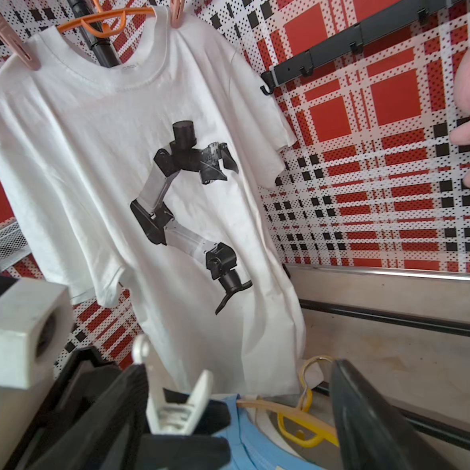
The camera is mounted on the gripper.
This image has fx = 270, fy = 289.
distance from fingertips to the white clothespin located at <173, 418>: 0.074m
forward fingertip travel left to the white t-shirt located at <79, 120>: 0.315m
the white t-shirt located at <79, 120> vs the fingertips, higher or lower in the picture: higher
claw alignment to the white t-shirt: 0.210m left; 0.055m up
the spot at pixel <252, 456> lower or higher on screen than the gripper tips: lower
